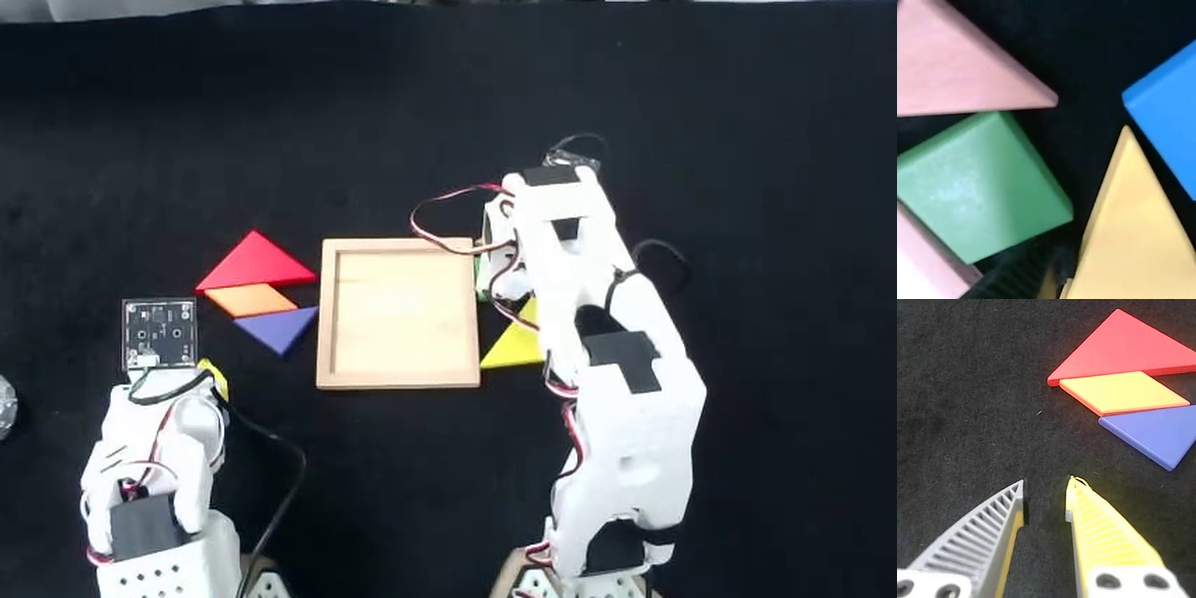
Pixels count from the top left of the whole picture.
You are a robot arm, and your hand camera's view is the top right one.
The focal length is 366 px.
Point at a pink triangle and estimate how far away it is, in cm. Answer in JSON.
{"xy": [938, 77], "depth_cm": 7.3}
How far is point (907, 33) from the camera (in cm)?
6.8
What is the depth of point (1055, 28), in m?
0.074
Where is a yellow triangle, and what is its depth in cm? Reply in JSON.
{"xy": [1129, 242], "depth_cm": 10.5}
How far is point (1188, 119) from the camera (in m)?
0.080
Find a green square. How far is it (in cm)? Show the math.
Position in the image: (974, 186)
Opposite edges: (937, 134), (1012, 246)
Size in pixels = √((1012 − 937)² + (246 − 134)²) = 135 px
True size ≈ 3.4 cm
Depth = focal length × true size / size in pixels = 366 × 3.4 / 135 = 9.2 cm
